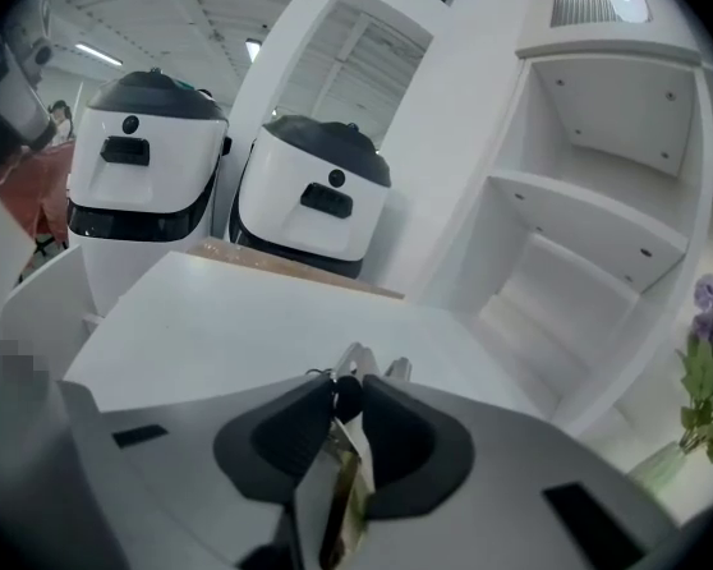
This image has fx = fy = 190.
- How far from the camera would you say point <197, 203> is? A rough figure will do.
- 21 inches.
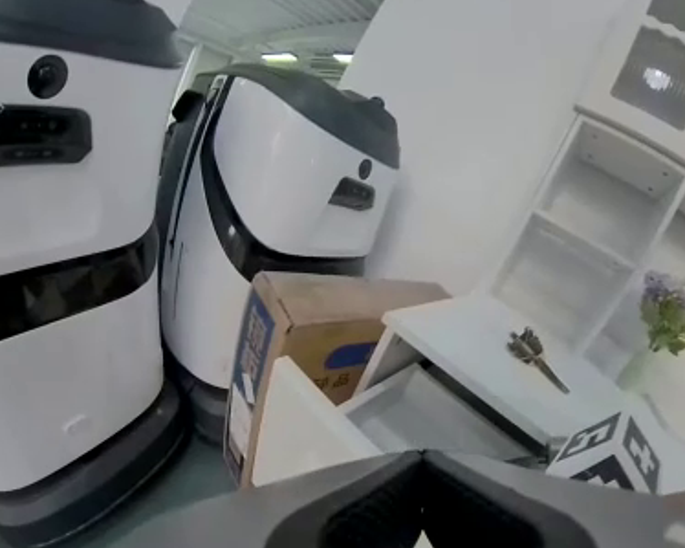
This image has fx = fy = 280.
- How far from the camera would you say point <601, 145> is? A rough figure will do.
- 18 inches.
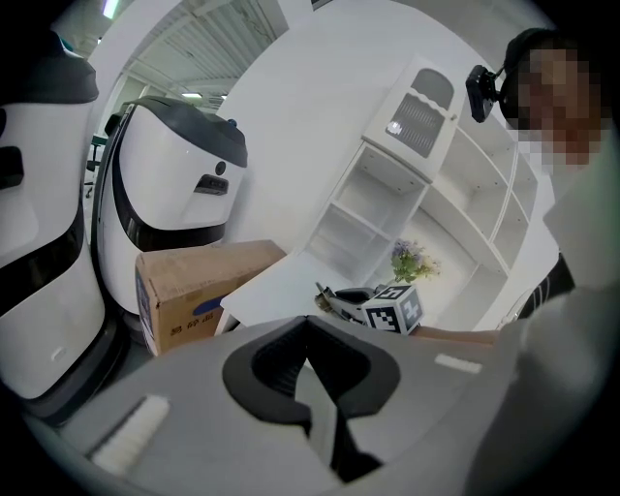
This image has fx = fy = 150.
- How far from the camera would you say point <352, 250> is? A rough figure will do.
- 29 inches.
